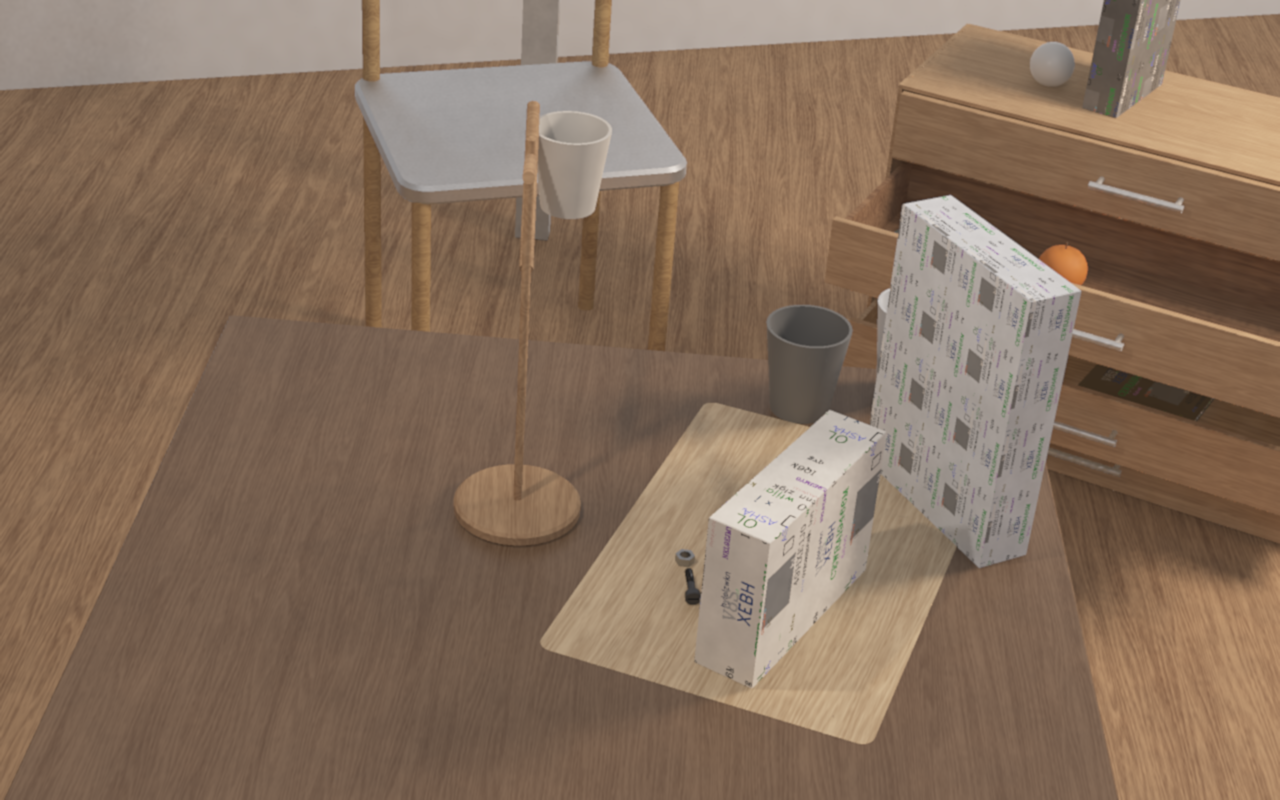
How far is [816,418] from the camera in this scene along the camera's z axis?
2.06m

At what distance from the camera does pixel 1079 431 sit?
2.92 meters

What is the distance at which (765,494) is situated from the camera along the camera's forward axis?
1671 millimetres

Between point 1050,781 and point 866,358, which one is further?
point 866,358

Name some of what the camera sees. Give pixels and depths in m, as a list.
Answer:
- bolt (691, 589): 1.784 m
- box (788, 547): 1.653 m

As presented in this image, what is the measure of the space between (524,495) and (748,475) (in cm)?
23.4

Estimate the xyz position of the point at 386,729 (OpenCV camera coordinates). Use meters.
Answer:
(-0.209, 0.271, 1.624)

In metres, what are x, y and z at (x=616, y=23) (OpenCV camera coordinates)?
(-0.053, -0.850, 4.454)

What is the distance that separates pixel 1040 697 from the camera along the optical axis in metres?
1.71

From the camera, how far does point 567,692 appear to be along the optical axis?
1.68 metres

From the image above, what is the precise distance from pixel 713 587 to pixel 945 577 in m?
0.29

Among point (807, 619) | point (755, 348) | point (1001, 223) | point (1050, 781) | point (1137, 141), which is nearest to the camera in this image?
point (1050, 781)

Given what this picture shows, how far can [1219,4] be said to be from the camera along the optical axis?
4925mm

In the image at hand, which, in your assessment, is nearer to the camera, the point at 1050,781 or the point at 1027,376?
the point at 1050,781

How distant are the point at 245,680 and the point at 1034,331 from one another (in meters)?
0.74

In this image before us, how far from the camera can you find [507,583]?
5.903ft

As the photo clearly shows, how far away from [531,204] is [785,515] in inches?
13.82

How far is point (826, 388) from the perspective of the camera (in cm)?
203.8
